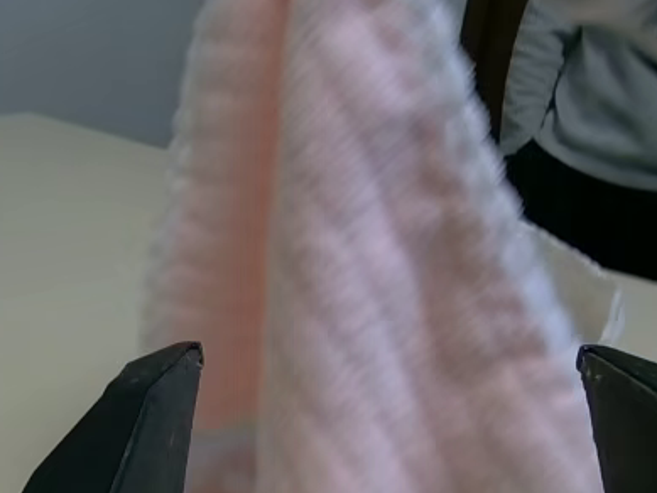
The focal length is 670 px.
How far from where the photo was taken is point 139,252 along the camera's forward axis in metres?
0.58

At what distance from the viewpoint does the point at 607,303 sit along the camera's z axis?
47.8 centimetres

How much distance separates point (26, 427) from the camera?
325 millimetres

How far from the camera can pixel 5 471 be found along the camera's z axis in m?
0.29

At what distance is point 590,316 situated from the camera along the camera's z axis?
0.47 meters

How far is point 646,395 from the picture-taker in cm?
9.4

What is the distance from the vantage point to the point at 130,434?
0.09m

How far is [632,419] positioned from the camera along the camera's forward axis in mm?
97

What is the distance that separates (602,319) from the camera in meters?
0.47
